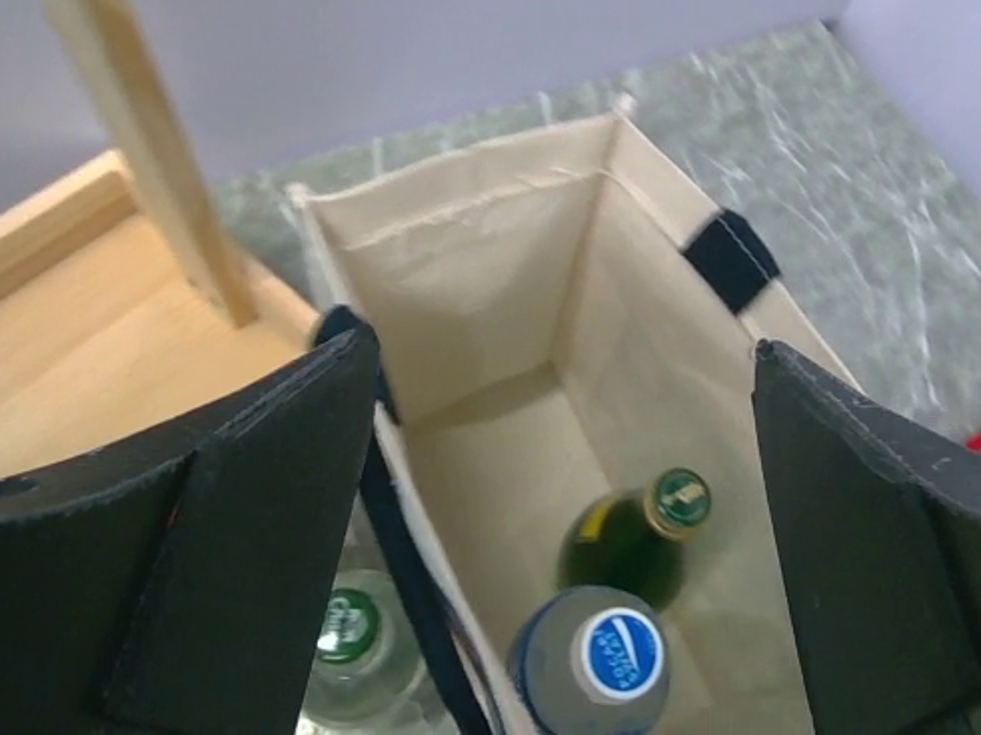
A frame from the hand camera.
**How far must the jaws travel forward to reach the level of the green bottle @ (626, 540)? Reply in plain English.**
Approximately 4.9 centimetres.

**Forward gap along the tool axis between gripper tips and the canvas bag @ (568, 306)? Reply in plain English.**
Roughly 19.2 centimetres.

**left or right of the gripper, the green bottle @ (626, 540)? Reply in plain English.**
My answer: right.

